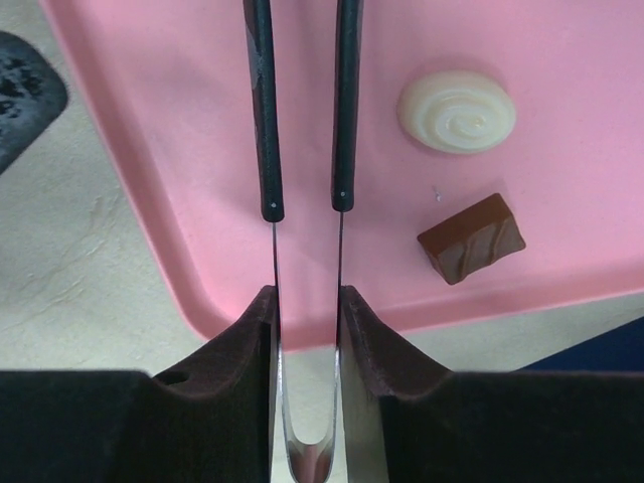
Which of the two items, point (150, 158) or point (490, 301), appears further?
point (490, 301)

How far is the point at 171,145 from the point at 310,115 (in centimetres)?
4.8

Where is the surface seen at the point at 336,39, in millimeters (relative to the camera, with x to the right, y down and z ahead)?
(4, -59, 129)

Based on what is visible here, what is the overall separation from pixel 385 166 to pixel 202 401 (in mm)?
127

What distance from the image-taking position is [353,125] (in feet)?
0.46

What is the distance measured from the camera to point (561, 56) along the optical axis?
144 millimetres

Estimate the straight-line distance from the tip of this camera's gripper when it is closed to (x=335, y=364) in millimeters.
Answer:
83

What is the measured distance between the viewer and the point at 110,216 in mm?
164

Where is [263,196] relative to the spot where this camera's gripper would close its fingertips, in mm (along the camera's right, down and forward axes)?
(-15, -33, -2)

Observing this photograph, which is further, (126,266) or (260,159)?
(126,266)

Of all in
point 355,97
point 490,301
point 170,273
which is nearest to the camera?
point 355,97

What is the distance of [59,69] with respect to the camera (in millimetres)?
134

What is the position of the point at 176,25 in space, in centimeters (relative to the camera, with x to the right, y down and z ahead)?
(-4.3, -6.4, 12.9)

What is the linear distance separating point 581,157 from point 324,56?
10.4 cm

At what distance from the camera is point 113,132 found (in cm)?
13.8

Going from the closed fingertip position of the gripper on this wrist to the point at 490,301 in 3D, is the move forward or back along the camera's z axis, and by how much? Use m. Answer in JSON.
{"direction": "forward", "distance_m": 0.044}

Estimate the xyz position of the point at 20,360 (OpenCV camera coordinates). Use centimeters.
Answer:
(-14.1, 5.6, 19.9)

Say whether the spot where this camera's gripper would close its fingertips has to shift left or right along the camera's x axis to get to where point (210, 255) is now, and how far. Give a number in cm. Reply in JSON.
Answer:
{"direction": "left", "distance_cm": 4.0}

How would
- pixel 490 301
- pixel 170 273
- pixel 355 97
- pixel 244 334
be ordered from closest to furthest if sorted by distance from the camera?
pixel 244 334
pixel 355 97
pixel 170 273
pixel 490 301

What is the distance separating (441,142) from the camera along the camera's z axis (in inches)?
5.65

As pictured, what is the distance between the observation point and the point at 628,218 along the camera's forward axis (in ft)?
0.60

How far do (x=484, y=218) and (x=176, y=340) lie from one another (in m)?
0.14

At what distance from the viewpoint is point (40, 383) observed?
0.03 meters

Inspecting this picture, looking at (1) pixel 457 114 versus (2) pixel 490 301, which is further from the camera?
(2) pixel 490 301

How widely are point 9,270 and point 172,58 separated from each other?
4.40 inches

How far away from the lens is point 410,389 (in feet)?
0.22

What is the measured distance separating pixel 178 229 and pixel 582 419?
15.3cm
